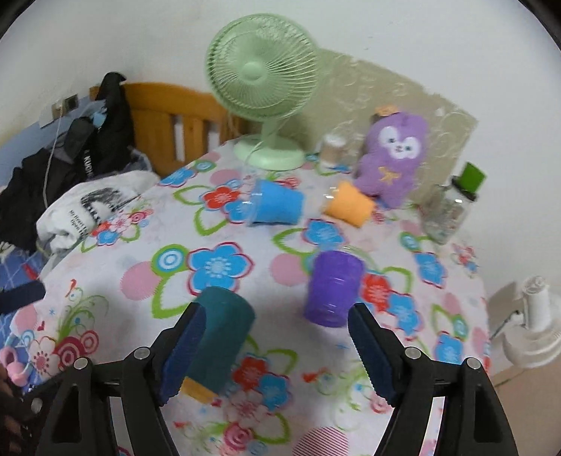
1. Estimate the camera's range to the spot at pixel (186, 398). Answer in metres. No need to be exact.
roughly 0.17 metres
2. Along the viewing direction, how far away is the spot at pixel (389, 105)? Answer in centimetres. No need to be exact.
roughly 43 centimetres
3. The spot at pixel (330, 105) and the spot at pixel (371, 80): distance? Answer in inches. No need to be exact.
roughly 5 inches
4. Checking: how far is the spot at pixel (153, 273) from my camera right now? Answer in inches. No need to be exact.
roughly 10 inches
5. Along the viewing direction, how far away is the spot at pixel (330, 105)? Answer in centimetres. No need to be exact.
roughly 50 centimetres
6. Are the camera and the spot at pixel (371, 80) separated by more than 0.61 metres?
nope
